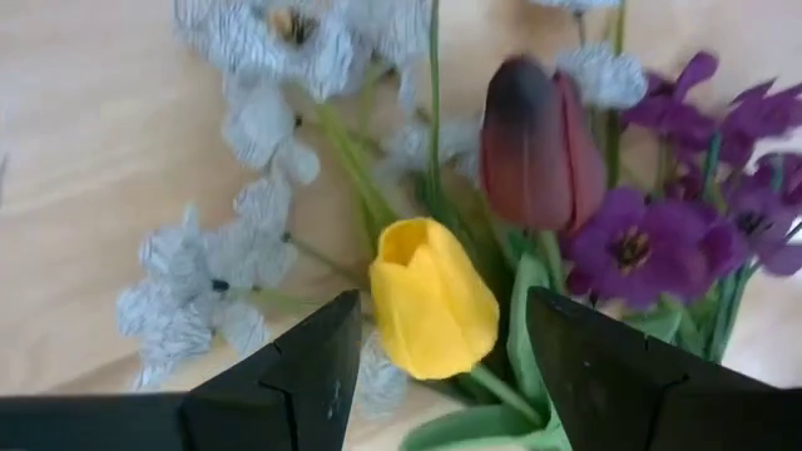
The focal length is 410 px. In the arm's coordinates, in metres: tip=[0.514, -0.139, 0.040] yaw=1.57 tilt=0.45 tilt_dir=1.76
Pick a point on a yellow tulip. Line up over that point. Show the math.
Yellow tulip: at (426, 295)
Going straight down, the gripper lands at: (441, 300)
Gap right in the picture: about -0.008 m
Gap up in the picture: about 0.005 m
Picture right, in the arm's axes = (cos(yaw), sin(yaw)) = (cos(1.57), sin(1.57)) = (0.001, 1.000)
Picture up, in the arm's axes = (-sin(yaw), cos(yaw)) = (-1.000, 0.001)
Move = gap right * picture right + gap up * picture up = -0.008 * (0.001, 1.000) + 0.005 * (-1.000, 0.001) = (-0.005, -0.008) m
Goal = tip + move = (0.514, -0.139) + (-0.005, -0.008) = (0.509, -0.147) m
Length of the move = sqrt((-0.005)^2 + (-0.008)^2) = 0.009 m
Lined up before moving (within 0.02 m)? 0.009 < 0.02, so yes
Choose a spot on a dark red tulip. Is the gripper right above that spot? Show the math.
Dark red tulip: at (533, 143)
Going straight down, the gripper lands at: (441, 300)
Gap right in the picture: about 0.021 m
Gap up in the picture: about 0.041 m
Picture right, in the arm's axes = (cos(yaw), sin(yaw)) = (cos(1.57), sin(1.57)) = (0.001, 1.000)
Picture up, in the arm's axes = (-sin(yaw), cos(yaw)) = (-1.000, 0.001)
Move = gap right * picture right + gap up * picture up = 0.021 * (0.001, 1.000) + 0.041 * (-1.000, 0.001) = (-0.041, 0.021) m
Goal = tip + move = (0.514, -0.139) + (-0.041, 0.021) = (0.473, -0.118) m
Length of the move = sqrt((-0.041)^2 + 0.021^2) = 0.046 m
Lined up (within 0.02 m)? 0.046 >= 0.02, so no
